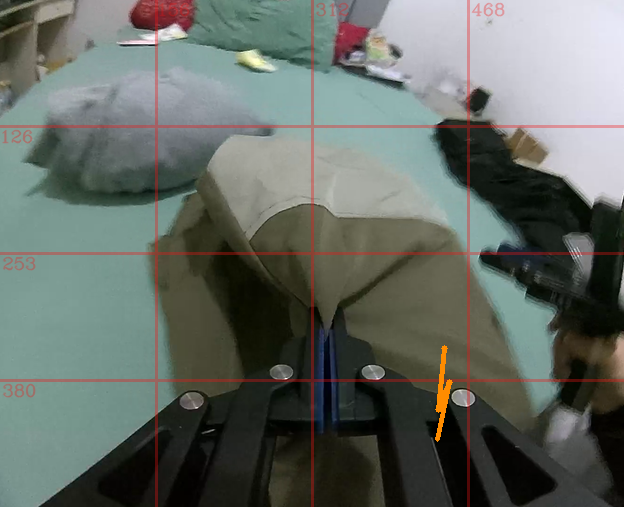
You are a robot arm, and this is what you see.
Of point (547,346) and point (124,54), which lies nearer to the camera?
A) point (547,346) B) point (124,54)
A) point (547,346)
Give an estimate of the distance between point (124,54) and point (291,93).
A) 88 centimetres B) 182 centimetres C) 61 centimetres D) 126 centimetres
C) 61 centimetres
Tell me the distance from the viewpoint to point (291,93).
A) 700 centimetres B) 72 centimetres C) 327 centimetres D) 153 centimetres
B) 72 centimetres
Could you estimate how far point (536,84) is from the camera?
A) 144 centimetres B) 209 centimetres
A) 144 centimetres
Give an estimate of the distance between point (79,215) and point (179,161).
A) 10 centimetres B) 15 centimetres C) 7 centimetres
B) 15 centimetres
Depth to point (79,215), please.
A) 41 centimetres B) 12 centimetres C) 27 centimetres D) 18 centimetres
C) 27 centimetres
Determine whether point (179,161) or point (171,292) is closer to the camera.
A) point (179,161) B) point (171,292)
B) point (171,292)
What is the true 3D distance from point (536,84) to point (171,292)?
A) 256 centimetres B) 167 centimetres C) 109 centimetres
A) 256 centimetres
